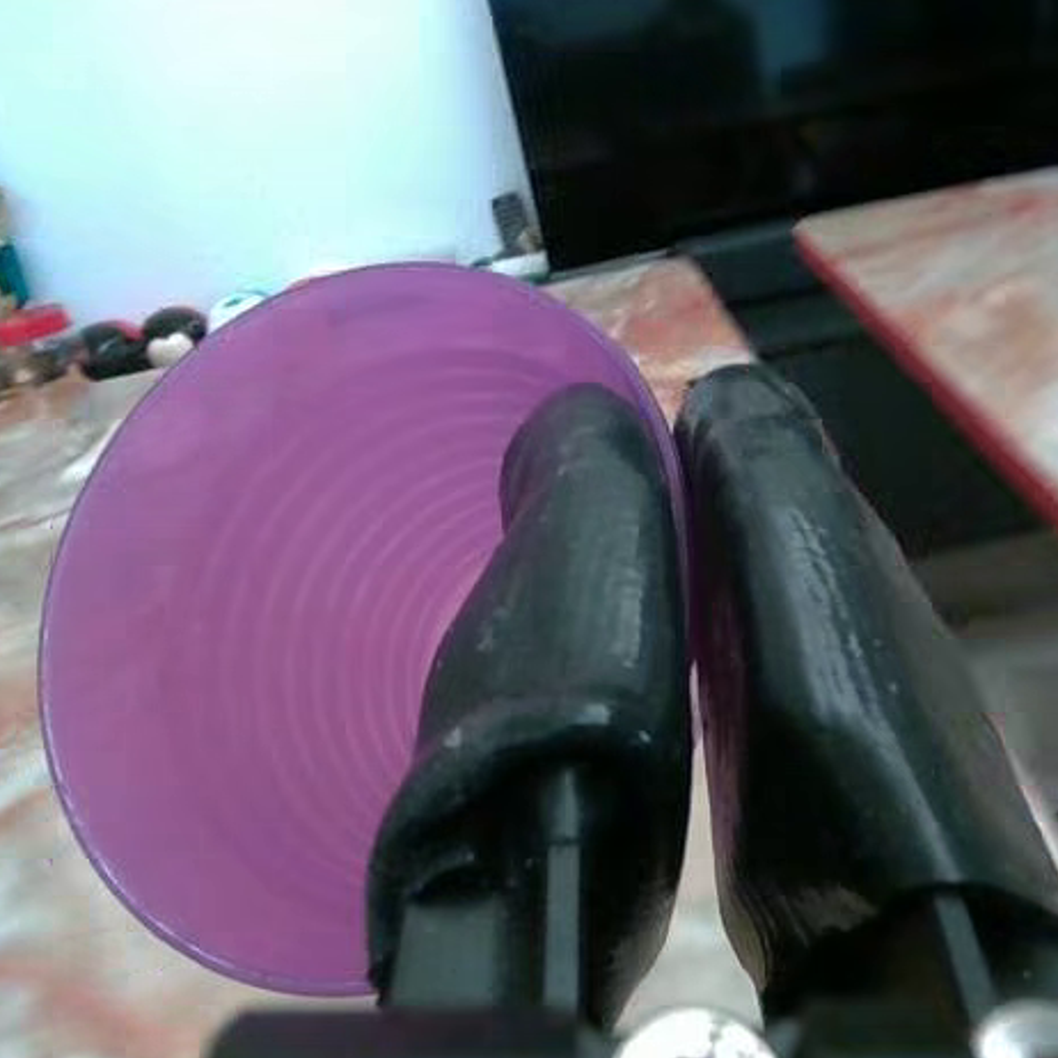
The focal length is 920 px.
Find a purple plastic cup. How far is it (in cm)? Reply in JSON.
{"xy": [285, 527], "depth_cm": 12.1}
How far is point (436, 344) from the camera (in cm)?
11.3
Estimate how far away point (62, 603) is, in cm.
10.1
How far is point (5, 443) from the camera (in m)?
0.704
